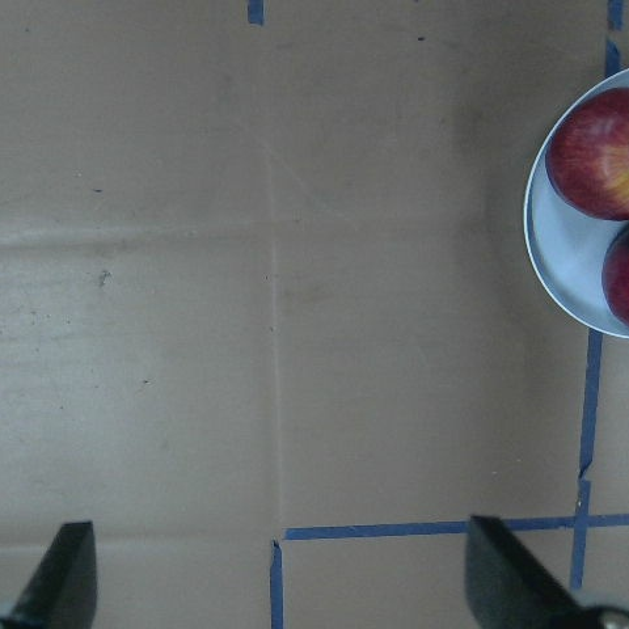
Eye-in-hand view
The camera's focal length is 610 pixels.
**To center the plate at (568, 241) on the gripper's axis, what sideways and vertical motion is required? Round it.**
right 22cm and up 8cm

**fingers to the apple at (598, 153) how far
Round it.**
about 31cm

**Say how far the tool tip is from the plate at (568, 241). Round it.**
about 35cm

